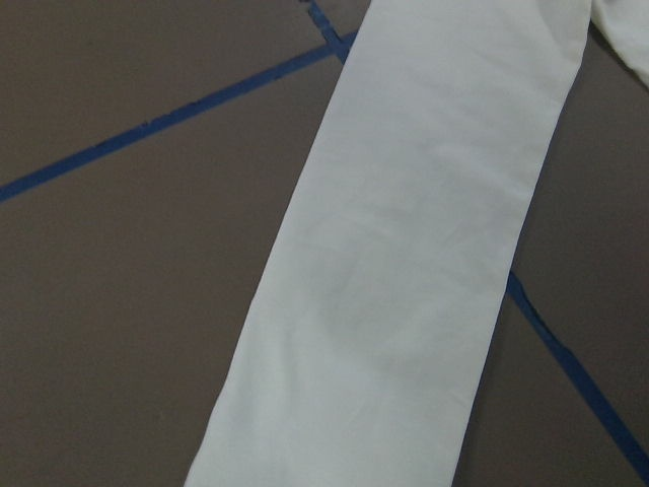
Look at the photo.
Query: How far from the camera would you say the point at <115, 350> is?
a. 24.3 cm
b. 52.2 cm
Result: a. 24.3 cm
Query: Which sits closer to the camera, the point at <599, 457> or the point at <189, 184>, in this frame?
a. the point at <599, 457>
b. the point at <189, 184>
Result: a. the point at <599, 457>
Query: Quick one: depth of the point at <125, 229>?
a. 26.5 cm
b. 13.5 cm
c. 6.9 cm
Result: a. 26.5 cm
